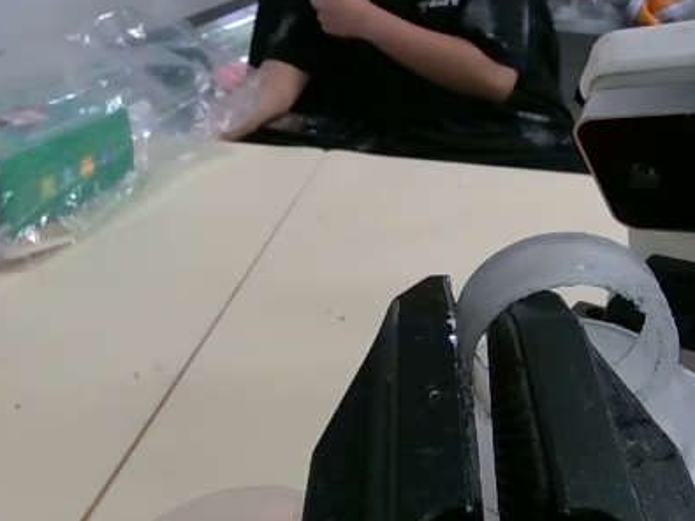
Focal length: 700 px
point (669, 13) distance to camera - 139.8 cm.
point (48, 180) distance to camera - 55.8 cm.
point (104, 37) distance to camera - 69.7 cm.
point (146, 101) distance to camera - 65.8 cm.
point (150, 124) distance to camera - 66.6 cm.
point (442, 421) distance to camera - 6.6 cm.
